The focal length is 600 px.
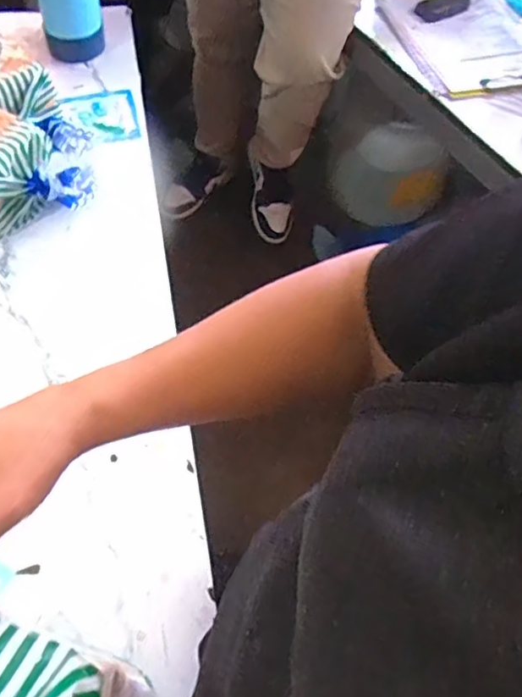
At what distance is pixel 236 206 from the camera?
157.4 cm

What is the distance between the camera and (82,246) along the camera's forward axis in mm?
733

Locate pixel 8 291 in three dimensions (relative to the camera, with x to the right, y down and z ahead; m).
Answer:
(-0.300, -0.068, 0.687)

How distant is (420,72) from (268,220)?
0.559 meters

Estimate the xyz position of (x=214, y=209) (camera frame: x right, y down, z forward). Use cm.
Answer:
(-12.9, -38.2, 160.2)

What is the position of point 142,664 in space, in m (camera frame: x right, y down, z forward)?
(-0.098, 0.254, 0.512)

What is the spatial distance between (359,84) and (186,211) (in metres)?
0.677

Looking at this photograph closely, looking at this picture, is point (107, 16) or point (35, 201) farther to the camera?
point (107, 16)

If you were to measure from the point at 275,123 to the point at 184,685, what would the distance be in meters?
1.090

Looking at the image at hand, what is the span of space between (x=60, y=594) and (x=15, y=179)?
1.447 ft

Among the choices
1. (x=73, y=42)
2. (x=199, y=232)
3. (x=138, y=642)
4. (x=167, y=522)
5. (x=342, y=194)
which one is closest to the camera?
(x=138, y=642)

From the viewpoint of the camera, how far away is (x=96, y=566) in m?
0.550

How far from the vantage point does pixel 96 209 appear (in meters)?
0.750

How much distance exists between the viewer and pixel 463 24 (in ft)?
3.424

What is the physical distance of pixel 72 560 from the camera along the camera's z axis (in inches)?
21.80

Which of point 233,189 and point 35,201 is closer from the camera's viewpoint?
point 35,201

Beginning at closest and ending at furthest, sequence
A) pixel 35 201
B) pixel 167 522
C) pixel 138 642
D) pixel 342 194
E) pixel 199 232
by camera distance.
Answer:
pixel 138 642 < pixel 167 522 < pixel 35 201 < pixel 342 194 < pixel 199 232

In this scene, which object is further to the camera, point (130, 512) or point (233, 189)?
point (233, 189)

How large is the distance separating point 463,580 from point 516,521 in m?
0.025

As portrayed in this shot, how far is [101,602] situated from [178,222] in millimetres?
1267

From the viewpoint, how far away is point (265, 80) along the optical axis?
3.817 ft

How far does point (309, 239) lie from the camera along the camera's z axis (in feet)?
5.298

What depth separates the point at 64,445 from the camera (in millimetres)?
318
